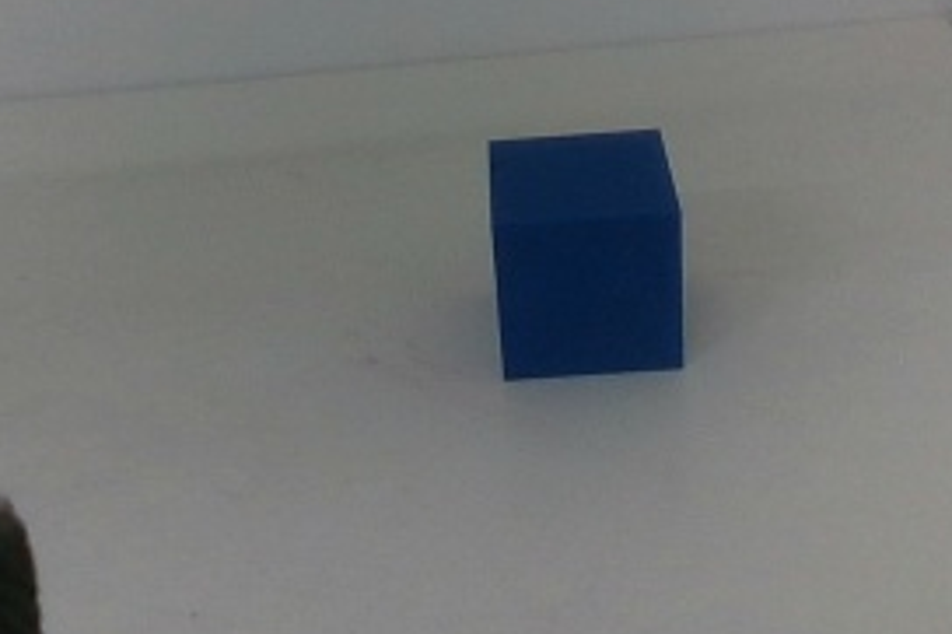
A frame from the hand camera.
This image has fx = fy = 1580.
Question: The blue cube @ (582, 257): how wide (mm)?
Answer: 51 millimeters

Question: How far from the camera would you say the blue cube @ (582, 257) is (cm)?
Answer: 43.3 centimeters

